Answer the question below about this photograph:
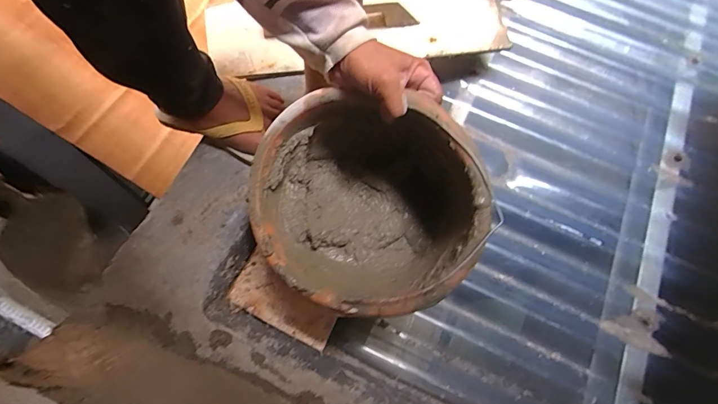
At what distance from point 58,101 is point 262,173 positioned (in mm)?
536

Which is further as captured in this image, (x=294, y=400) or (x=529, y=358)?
(x=529, y=358)

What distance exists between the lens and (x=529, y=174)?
66.9 centimetres

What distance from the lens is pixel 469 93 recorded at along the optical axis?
0.705 m

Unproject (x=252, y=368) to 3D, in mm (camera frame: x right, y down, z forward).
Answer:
(-129, 199, 459)

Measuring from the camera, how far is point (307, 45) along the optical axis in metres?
0.394

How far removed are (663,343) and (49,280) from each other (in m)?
0.758

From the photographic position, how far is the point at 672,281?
59.8 cm

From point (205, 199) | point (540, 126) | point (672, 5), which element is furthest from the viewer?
point (672, 5)

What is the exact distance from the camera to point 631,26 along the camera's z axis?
763 mm

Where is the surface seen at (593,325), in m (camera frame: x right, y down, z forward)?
(0.347, 0.183, 0.583)

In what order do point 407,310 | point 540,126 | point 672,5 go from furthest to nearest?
point 672,5
point 540,126
point 407,310

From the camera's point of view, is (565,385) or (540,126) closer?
(565,385)

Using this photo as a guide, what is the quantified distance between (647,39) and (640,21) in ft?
0.131

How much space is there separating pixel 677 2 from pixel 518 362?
0.781 metres

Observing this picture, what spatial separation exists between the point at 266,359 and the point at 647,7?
3.120 ft

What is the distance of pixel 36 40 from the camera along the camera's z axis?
65.2 cm

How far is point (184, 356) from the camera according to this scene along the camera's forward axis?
45.4 cm

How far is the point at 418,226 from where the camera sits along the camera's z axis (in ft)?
1.709

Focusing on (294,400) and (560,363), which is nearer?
(294,400)

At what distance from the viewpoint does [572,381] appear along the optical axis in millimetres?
547

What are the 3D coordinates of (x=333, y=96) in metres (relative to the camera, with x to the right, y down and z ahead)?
(-0.028, -0.117, 0.422)

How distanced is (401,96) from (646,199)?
52.0 cm
